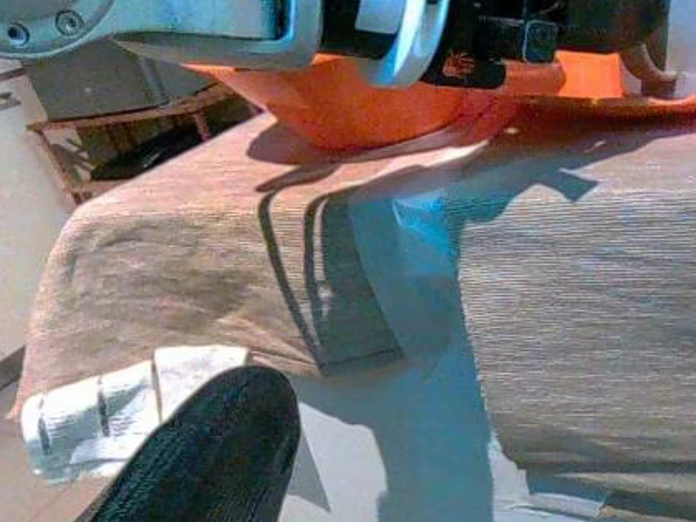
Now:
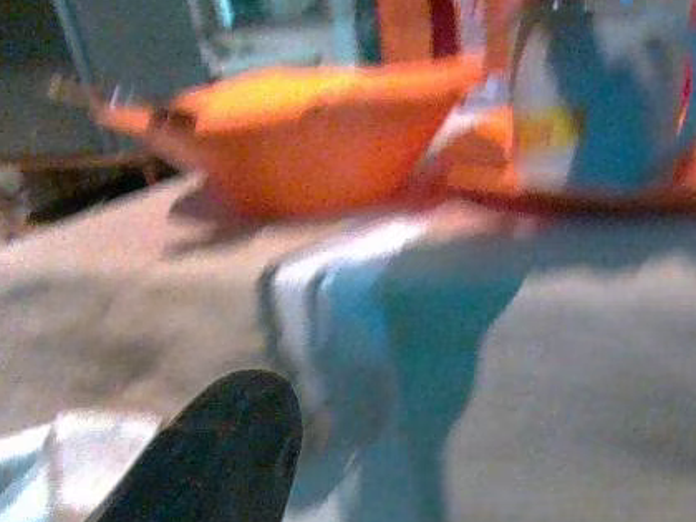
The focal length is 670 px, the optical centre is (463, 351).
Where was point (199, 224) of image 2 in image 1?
[277, 163]
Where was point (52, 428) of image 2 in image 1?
[154, 359]
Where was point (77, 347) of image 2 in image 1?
[172, 284]
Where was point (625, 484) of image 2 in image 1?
[679, 380]
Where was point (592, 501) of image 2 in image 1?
[648, 397]
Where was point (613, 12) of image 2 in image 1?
out of view
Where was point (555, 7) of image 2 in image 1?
out of view
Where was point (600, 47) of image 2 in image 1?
out of view
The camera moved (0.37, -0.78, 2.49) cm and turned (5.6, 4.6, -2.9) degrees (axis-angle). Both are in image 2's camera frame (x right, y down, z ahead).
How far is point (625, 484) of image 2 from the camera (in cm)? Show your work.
Match in image 1: (679, 380)
Lens distortion: small
Corrected for the turn = (679, 380) rotated by (-5.6, -4.6, 2.9) degrees = (619, 454)
Disparity in y = 454 − 484 = -30 px
Pixels from centre = 454 − 351 = 103 px
Depth = (focal length × move down − pixels from centre × move ahead) ÷ disparity = (670 × (-0.78) − 103 × 2.49) ÷ (-30) = (-522.6 − 256.47) ÷ (-30) = -779.07 ÷ (-30) = 26.0 cm
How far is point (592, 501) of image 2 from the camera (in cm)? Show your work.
Match in image 1: (648, 397)
Lens distortion: small
Corrected for the turn = (648, 397) rotated by (-5.6, -4.6, 2.9) degrees = (589, 470)
Disparity in y = 470 − 501 = -31 px
Pixels from centre = 470 − 351 = 119 px
Depth = (focal length × move down − pixels from centre × move ahead) ÷ disparity = (670 × (-0.78) − 119 × 2.49) ÷ (-31) = (-522.6 − 296.31) ÷ (-31) = -818.91 ÷ (-31) = 26.4 cm
